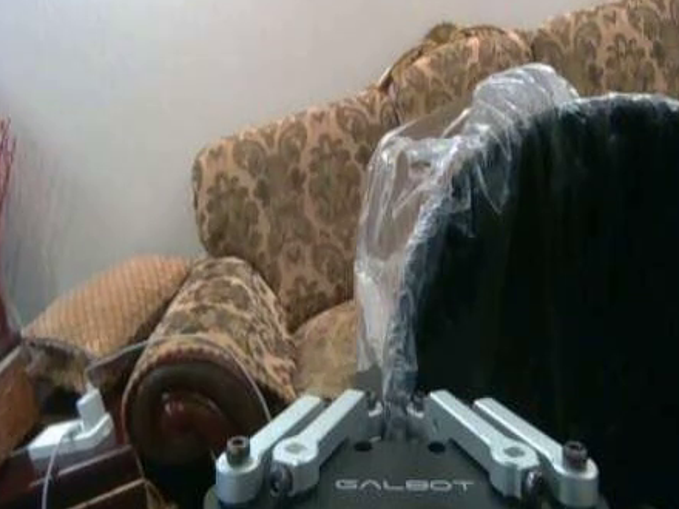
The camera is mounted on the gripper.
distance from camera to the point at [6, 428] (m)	1.43
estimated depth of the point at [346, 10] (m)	1.97
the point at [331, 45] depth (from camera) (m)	1.99
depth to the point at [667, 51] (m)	1.75
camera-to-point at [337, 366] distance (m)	1.38
